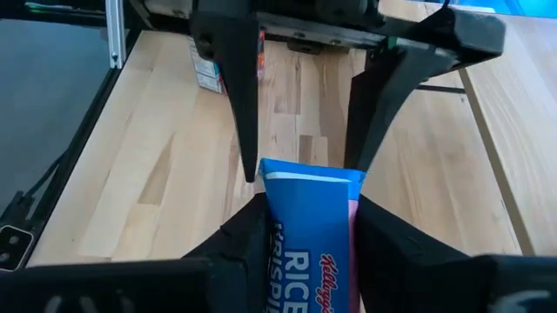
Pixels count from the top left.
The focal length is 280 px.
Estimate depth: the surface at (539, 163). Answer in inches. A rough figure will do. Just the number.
10
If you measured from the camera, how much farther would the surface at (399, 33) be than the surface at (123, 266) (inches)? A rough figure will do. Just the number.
5
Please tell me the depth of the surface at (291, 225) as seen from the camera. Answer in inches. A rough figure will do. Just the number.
3
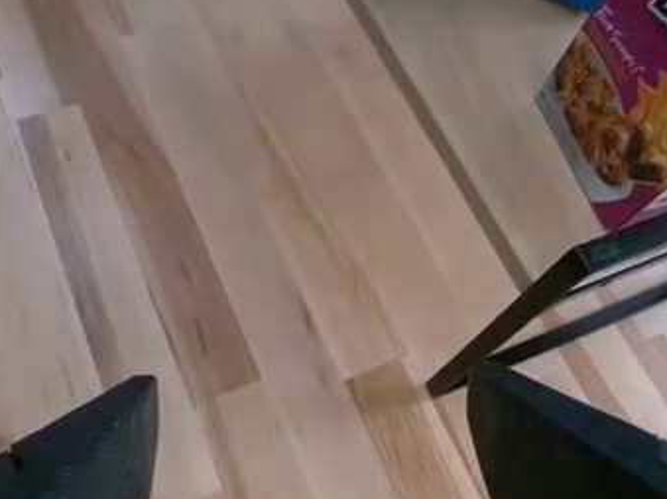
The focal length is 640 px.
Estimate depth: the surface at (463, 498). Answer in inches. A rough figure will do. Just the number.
14
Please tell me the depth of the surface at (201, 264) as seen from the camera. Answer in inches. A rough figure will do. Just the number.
16
